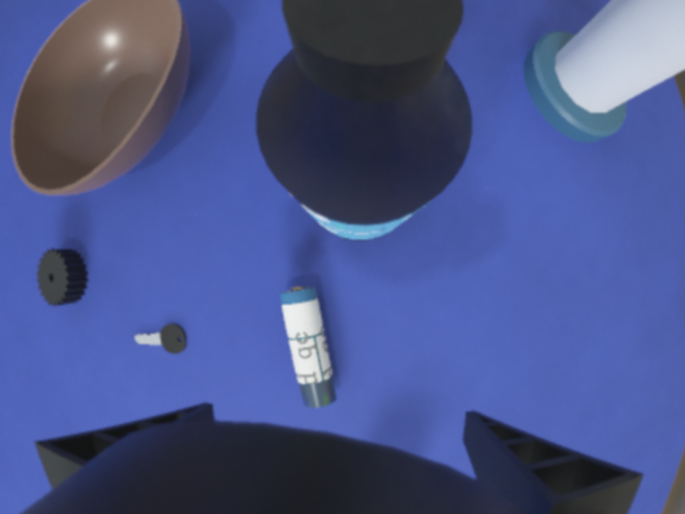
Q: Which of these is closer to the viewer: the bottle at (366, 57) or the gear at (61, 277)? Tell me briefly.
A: The bottle sits closer.
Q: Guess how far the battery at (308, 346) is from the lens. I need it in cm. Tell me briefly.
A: Approximately 18.5 centimetres.
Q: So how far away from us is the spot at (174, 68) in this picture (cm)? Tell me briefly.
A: 14.7 centimetres or so.
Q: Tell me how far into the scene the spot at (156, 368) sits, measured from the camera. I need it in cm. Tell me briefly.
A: 21.0 centimetres from the camera.
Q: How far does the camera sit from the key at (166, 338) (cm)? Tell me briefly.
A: Maybe 20.6 centimetres.
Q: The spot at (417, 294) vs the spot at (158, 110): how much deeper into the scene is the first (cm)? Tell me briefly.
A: About 5.2 centimetres further away.
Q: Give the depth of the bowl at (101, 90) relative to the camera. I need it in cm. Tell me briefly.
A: That's 20.6 centimetres.
